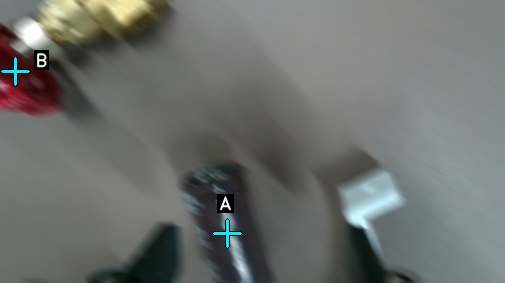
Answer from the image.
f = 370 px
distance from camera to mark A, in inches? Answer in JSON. {"answer_in": 6.3}
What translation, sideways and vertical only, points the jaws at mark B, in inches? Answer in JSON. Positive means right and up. {"right_in": -3.6, "up_in": 3.2}
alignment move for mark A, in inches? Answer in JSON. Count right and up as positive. {"right_in": -0.6, "up_in": 0.4}
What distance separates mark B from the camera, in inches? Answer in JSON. {"answer_in": 5.5}
